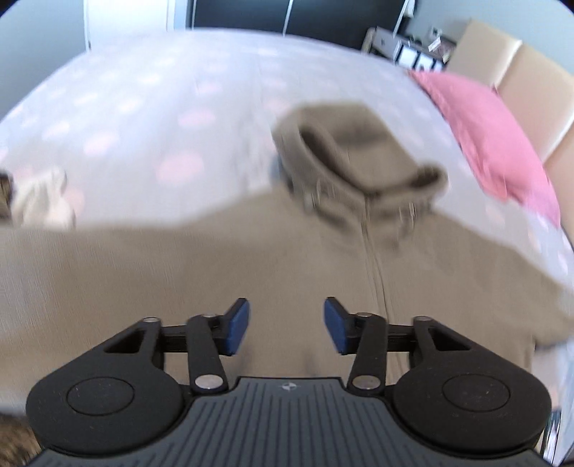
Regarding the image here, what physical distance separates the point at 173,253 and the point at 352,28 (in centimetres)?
236.1

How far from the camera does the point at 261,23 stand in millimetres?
1630

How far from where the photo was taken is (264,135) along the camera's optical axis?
458mm

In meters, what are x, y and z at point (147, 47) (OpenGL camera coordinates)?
(-0.537, 0.733, -0.714)

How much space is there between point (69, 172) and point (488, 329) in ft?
2.256

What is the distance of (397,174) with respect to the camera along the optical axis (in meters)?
0.396

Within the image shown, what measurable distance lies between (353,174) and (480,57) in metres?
1.446

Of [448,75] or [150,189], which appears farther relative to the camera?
[448,75]

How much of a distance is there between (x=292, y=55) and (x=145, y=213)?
2.796 feet

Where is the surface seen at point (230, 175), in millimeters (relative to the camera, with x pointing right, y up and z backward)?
(-86, 96, -376)

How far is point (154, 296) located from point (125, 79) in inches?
25.76

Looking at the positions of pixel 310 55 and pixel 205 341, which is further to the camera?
pixel 310 55

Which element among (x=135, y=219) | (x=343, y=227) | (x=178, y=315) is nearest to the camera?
(x=178, y=315)

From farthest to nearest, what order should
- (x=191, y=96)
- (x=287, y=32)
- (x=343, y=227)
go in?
(x=287, y=32) > (x=191, y=96) > (x=343, y=227)

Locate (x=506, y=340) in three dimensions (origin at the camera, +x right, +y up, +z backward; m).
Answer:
(0.331, -0.150, -0.289)

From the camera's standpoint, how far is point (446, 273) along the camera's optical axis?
1.107ft

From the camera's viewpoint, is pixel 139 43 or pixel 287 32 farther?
pixel 287 32

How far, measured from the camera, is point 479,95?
0.749 metres

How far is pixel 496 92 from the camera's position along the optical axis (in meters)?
0.893

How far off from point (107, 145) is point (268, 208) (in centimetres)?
31.9

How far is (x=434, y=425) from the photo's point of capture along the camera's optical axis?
41 mm

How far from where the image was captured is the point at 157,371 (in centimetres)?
6.1

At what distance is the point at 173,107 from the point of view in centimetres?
46.9
